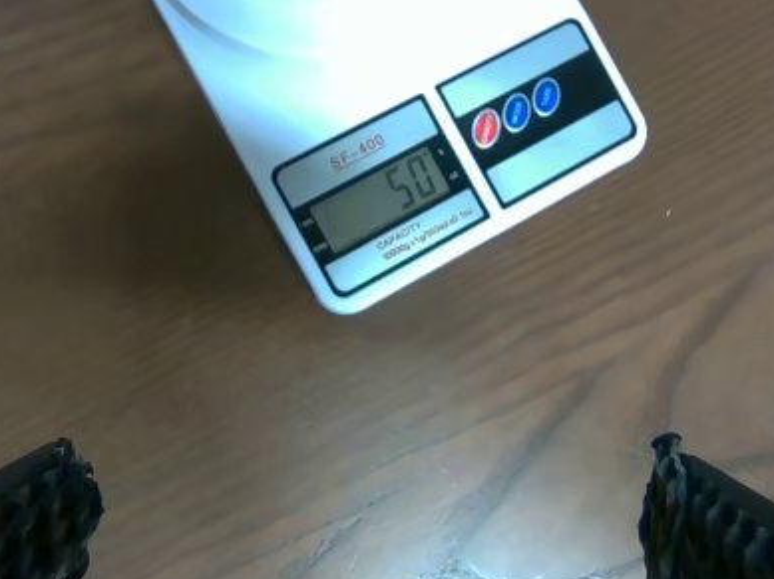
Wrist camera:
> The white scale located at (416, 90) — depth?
0.252 meters
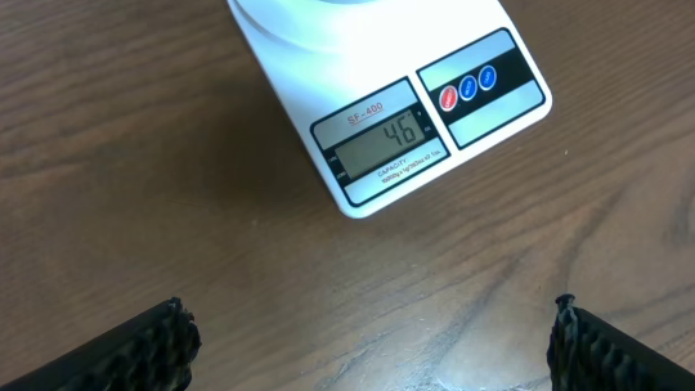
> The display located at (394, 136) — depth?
0.248 meters
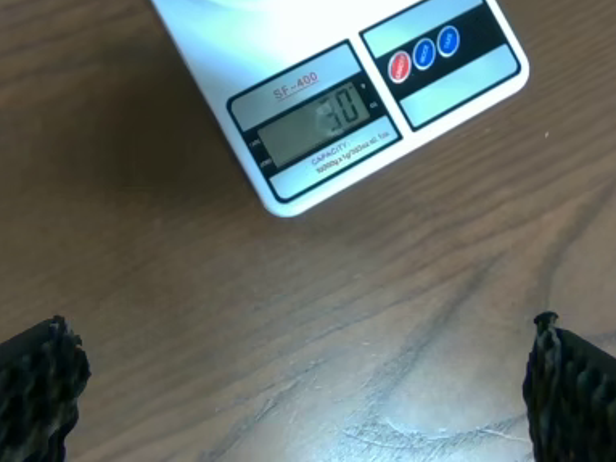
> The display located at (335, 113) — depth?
0.249 meters
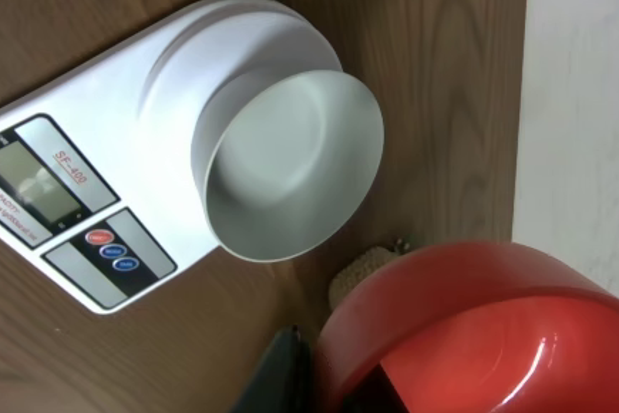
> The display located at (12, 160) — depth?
0.228 meters
